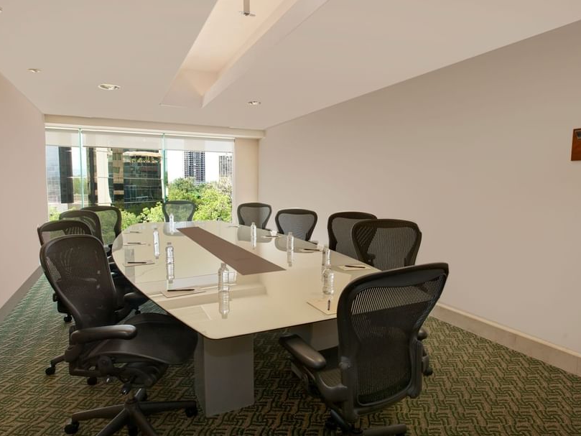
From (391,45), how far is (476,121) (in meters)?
1.30

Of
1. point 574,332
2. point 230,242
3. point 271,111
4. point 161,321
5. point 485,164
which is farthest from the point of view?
point 271,111

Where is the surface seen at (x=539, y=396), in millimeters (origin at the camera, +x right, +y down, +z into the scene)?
(1814, 1302, 2570)

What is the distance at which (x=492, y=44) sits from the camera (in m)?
2.96

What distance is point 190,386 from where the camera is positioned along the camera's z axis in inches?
108

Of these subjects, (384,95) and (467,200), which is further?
(384,95)

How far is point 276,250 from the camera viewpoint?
3690mm

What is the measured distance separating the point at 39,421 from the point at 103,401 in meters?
0.36

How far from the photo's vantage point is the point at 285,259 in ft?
10.6

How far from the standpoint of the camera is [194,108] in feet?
19.4

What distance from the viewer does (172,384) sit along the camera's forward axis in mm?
2755

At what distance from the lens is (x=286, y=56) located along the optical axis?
339cm

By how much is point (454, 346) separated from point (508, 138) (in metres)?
2.02

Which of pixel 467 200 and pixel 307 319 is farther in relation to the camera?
pixel 467 200

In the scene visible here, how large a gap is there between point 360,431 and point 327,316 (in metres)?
0.64

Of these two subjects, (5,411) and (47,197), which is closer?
(5,411)

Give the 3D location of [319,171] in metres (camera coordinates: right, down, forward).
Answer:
(0.52, -0.83, 6.54)

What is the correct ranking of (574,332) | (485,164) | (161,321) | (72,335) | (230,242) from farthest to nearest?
1. (230,242)
2. (485,164)
3. (574,332)
4. (161,321)
5. (72,335)

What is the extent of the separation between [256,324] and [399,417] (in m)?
1.29

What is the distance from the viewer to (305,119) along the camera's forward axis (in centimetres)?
700

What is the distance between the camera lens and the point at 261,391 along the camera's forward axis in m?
2.64

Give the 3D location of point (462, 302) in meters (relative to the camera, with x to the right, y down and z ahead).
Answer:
(1.87, 0.92, 3.88)

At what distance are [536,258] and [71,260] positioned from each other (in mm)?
3594
